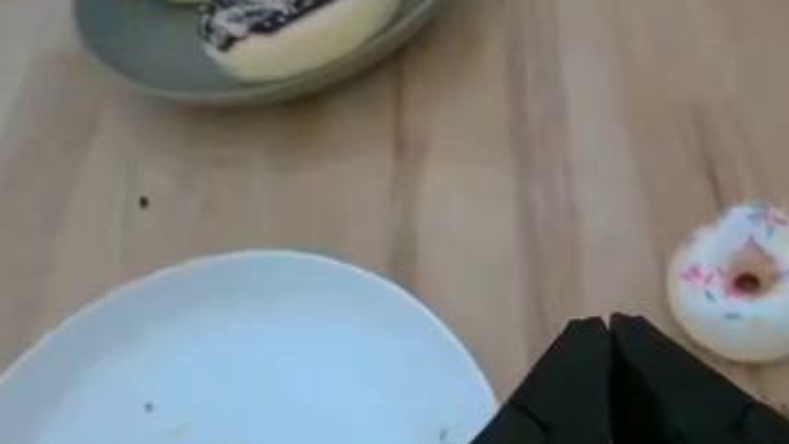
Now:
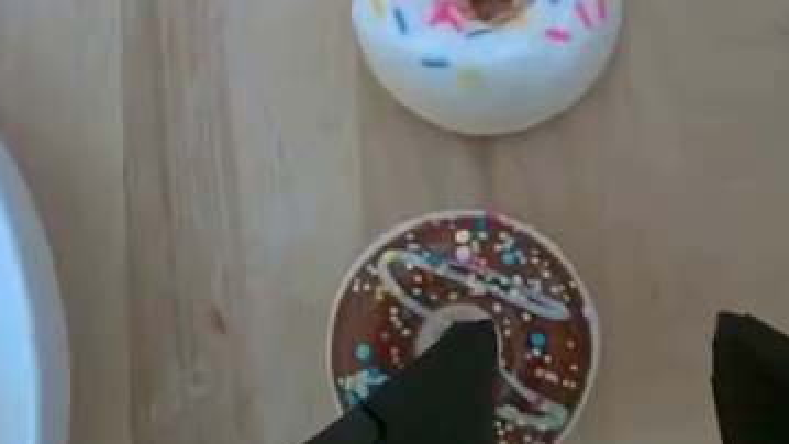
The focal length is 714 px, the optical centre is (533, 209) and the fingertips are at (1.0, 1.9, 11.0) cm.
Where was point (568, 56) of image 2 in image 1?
out of view
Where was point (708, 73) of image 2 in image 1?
out of view
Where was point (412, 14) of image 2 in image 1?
[714, 292]
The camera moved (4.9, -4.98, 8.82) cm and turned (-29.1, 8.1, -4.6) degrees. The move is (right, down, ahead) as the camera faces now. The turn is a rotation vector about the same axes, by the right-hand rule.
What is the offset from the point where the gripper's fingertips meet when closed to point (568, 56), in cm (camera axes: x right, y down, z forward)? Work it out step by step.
Match in image 1: out of view, so can't triangulate
Depth by eye ≈ 12.8 cm
Right of the camera = (x − centre x) × depth / focal length = (568 − 533) × 12.8 / 714 = 0.6 cm
Down from the camera = (y − centre y) × depth / focal length = (56 − 209) × 12.8 / 714 = -2.7 cm
From the fingertips = (right, down, depth) − fingertips = (0.6, -2.7, 12.8) − (1.0, 1.9, 11.0) = (-0.4, -4.6, 1.8) cm
If I closed now, would that point be between the fingertips? no
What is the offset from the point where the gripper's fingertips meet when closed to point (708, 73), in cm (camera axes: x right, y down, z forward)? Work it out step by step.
Match in image 1: out of view, so can't triangulate
Depth by eye ≈ 14.8 cm
Right of the camera = (x − centre x) × depth / focal length = (708 − 533) × 14.8 / 714 = 3.6 cm
Down from the camera = (y − centre y) × depth / focal length = (73 − 209) × 14.8 / 714 = -2.8 cm
From the fingertips = (right, down, depth) − fingertips = (3.6, -2.8, 14.8) − (1.0, 1.9, 11.0) = (2.6, -4.7, 3.8) cm
If I closed now, would that point be between the fingertips? no
